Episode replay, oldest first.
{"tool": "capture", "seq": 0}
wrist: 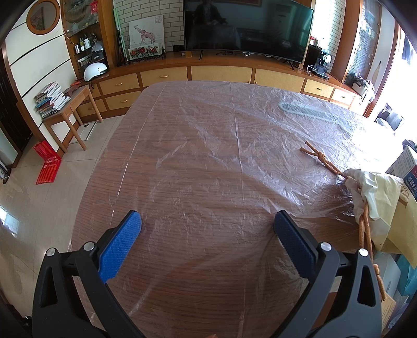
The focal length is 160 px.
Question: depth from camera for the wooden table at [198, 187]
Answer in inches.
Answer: 4.8

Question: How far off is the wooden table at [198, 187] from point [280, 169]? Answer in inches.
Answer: 2.9

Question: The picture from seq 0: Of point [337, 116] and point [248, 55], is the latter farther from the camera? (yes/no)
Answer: yes

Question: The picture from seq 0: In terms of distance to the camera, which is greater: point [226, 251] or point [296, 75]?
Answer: point [296, 75]

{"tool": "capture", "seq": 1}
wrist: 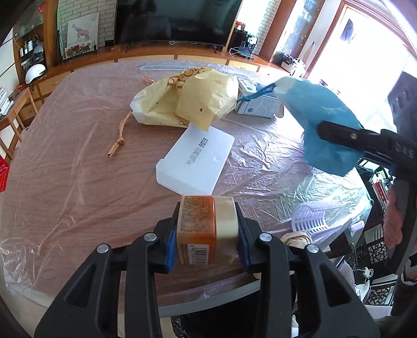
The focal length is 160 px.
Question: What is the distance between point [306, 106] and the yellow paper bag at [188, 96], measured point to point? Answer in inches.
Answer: 5.1

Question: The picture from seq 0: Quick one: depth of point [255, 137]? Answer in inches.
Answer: 6.1

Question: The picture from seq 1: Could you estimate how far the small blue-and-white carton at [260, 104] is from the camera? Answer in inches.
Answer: 8.9

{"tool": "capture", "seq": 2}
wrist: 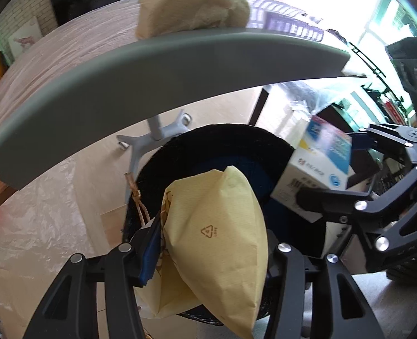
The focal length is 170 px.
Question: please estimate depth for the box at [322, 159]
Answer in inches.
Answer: 4.0

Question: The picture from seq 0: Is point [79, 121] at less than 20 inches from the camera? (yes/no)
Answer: no

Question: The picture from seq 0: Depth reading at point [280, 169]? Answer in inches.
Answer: 5.2

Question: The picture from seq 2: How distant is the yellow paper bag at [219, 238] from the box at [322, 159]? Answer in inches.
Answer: 3.6

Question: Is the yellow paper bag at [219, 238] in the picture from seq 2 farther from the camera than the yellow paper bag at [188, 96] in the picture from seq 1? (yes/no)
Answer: no

